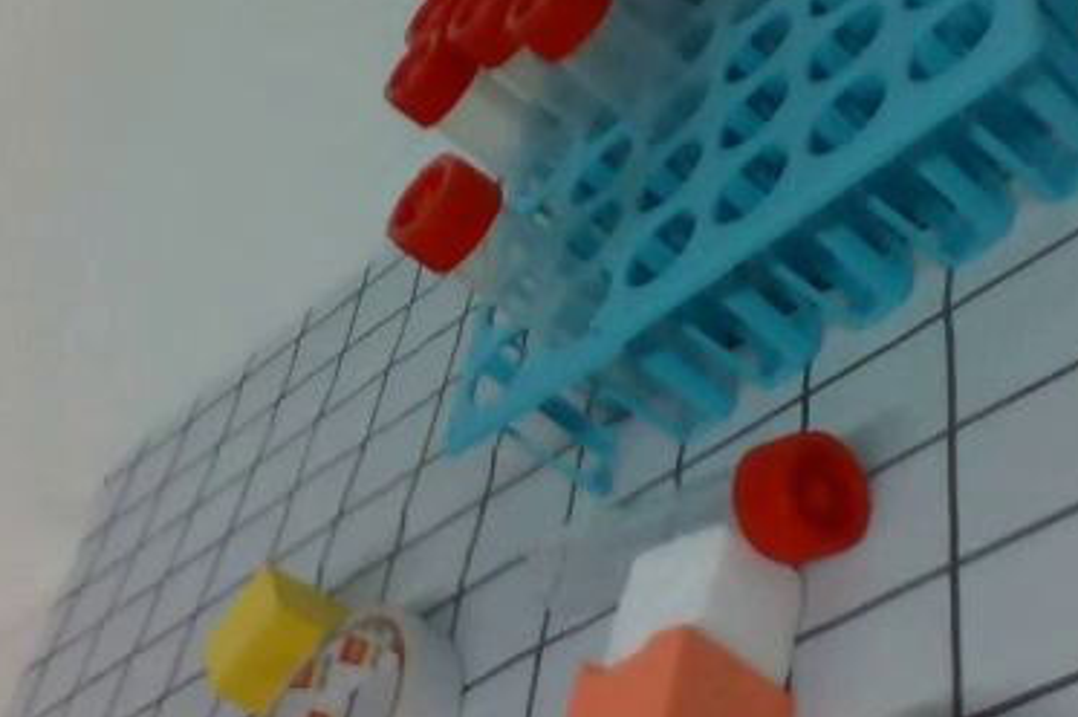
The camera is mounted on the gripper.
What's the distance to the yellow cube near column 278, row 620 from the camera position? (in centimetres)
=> 54.8
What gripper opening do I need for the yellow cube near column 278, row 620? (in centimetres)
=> 2.9
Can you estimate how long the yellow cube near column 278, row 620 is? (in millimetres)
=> 41
